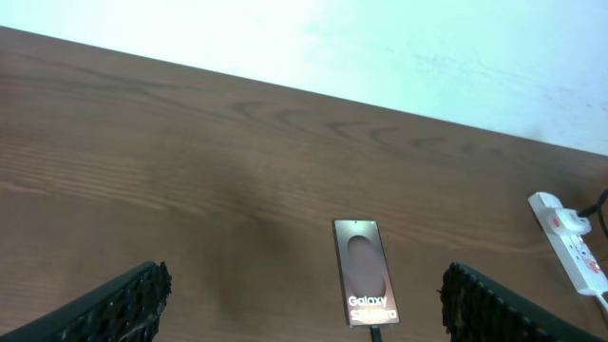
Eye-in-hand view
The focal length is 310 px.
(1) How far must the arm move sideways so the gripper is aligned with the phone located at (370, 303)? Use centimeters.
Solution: right by 9.3 cm
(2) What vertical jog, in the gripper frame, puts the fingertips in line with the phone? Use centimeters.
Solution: down by 29.4 cm
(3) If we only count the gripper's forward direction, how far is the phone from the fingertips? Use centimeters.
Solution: 24.4 cm
